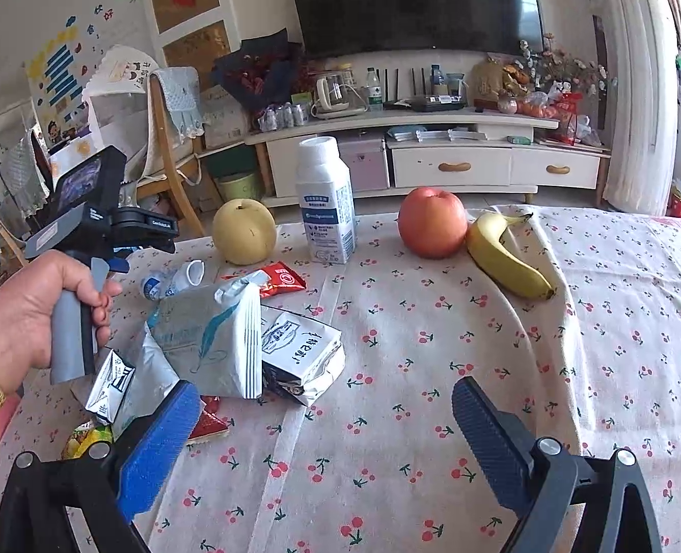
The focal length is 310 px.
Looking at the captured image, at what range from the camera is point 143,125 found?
1171 millimetres

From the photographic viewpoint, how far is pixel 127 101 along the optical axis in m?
1.091

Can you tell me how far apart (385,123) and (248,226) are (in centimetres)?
112.2

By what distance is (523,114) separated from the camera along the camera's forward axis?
111.7cm

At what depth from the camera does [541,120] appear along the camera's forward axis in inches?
42.11

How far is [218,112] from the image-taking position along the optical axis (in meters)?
1.367

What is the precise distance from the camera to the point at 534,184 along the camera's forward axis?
124.1cm

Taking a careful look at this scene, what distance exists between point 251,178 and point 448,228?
4.526ft

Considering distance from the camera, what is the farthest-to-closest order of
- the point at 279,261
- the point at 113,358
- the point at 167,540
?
the point at 279,261, the point at 113,358, the point at 167,540

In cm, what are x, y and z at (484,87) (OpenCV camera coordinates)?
(70.2, -92.6, 121.0)

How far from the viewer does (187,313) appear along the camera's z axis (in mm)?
232

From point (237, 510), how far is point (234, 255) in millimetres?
283

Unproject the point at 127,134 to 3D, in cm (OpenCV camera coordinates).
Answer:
(-98.6, -68.8, 111.5)

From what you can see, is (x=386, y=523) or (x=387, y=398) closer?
(x=386, y=523)

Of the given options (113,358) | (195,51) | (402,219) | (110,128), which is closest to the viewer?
(113,358)

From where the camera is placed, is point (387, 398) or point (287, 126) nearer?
point (387, 398)

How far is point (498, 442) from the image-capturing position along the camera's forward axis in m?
0.072

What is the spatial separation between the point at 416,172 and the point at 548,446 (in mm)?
1373

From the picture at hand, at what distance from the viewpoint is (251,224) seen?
1.143 feet

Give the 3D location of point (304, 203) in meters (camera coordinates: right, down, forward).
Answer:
(-0.036, -0.076, 0.318)

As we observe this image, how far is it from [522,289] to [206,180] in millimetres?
1657

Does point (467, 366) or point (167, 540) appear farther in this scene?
point (467, 366)

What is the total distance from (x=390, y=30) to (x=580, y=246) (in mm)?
1409
